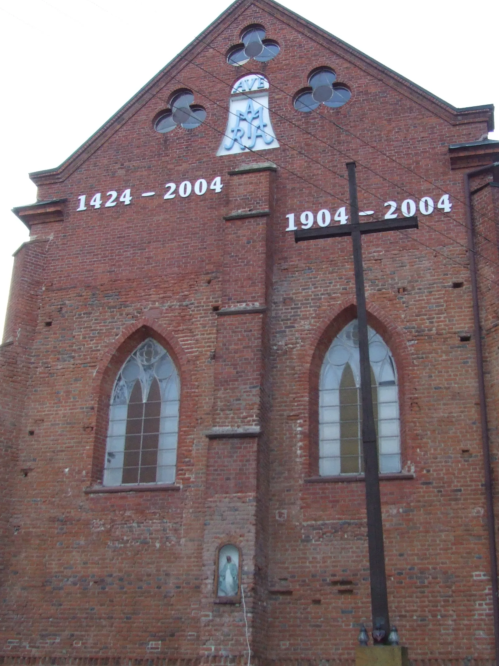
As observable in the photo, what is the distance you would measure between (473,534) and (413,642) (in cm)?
175

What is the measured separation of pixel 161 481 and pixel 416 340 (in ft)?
15.7

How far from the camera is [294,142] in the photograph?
16.5 metres

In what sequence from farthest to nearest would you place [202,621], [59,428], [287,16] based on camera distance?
[287,16], [59,428], [202,621]

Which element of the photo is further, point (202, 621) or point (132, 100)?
point (132, 100)

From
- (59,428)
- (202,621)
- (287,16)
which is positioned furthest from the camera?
(287,16)

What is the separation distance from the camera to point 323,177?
15.9 meters

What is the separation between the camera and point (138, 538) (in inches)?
548

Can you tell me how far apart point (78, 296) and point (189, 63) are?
5578mm

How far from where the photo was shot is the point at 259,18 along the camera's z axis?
18.2m

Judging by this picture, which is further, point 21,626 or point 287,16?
point 287,16

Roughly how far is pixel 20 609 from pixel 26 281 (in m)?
5.93

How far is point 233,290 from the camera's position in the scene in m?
14.8

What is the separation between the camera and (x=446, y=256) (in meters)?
14.7

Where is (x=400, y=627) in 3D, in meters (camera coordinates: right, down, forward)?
(2.13, 4.16, 12.44)

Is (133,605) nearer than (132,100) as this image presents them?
Yes

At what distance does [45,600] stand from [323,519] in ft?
15.1

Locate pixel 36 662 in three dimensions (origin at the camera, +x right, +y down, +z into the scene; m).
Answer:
(-3.27, 5.05, 13.51)

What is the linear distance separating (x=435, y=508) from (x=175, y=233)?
6.86 metres

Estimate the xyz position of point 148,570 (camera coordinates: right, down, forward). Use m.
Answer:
(-1.56, 3.69, 13.66)

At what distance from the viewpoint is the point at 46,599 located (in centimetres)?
1392

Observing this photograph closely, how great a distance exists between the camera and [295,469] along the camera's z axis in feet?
45.3

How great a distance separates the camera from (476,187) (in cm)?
1510
